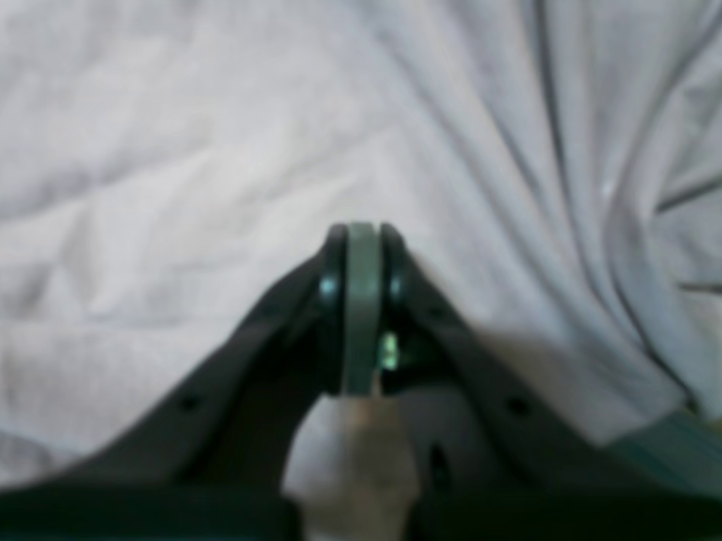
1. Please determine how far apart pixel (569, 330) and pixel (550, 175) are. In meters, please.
around 0.056 m
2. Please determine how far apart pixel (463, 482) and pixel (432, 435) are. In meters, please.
around 0.014 m
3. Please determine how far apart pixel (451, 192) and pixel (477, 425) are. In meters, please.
around 0.094 m
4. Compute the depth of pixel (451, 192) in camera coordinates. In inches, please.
around 5.6 in
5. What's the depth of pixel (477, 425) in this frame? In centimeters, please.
around 6.3 cm
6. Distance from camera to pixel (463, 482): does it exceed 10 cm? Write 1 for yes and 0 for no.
0
